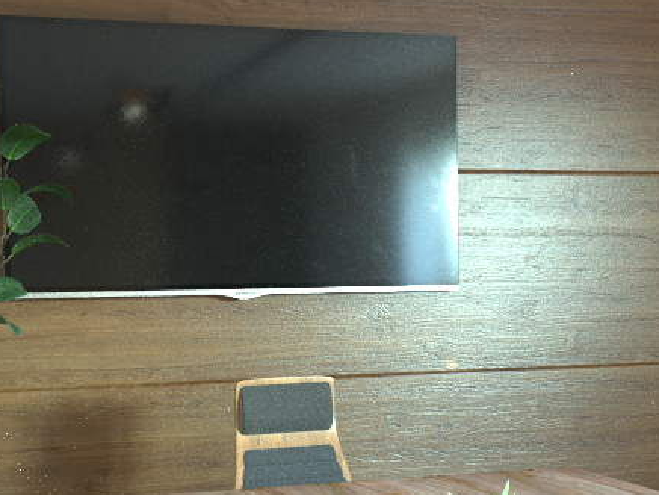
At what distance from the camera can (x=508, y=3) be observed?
6.34m

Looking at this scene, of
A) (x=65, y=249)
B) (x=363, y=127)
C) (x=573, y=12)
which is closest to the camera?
(x=65, y=249)

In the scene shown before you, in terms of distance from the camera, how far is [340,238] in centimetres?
600

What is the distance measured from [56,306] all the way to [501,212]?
6.87ft

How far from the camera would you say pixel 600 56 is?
648 centimetres

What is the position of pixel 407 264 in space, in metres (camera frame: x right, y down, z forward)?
(0.35, 0.08, 6.09)

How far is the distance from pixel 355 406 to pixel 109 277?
1264 millimetres

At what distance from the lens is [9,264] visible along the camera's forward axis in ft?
18.3

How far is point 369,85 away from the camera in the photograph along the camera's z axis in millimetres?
6052

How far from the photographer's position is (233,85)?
5866 millimetres

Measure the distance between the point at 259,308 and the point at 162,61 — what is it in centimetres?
114

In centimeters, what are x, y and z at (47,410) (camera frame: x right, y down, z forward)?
(-119, 69, 567)

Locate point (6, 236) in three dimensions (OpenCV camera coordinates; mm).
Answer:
(-1276, -39, 5366)

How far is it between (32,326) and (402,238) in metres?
1.68

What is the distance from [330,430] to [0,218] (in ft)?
5.50

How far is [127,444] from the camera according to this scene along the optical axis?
227 inches

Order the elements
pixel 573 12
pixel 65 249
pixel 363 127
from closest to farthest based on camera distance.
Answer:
1. pixel 65 249
2. pixel 363 127
3. pixel 573 12

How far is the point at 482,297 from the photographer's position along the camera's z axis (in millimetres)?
6270

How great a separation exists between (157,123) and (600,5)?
7.37 feet

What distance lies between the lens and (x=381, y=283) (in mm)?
6052

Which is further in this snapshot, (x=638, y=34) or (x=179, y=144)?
(x=638, y=34)

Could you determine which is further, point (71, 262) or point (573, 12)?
point (573, 12)

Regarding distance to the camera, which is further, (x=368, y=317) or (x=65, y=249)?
(x=368, y=317)
